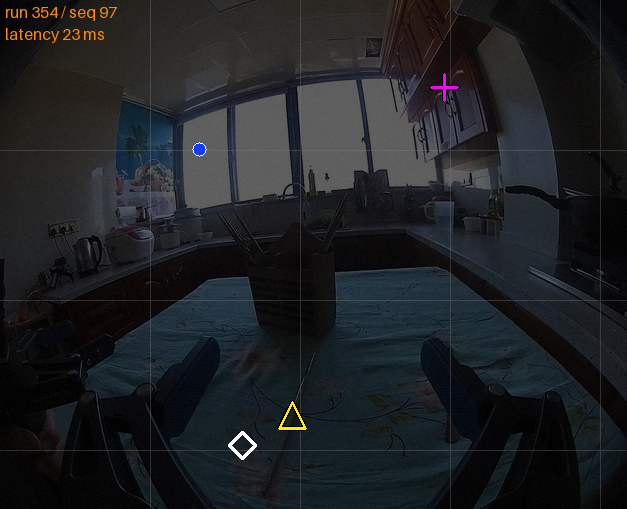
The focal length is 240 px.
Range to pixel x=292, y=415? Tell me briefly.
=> About 22.6 cm from the camera.
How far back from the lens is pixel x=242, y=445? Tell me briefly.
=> Roughly 18.3 cm.
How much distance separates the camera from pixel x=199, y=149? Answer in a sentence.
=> It's about 213.9 cm away.
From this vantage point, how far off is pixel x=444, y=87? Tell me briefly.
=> Depth: 91.5 cm.
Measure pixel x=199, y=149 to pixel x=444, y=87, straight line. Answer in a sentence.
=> My estimate is 233.8 cm.
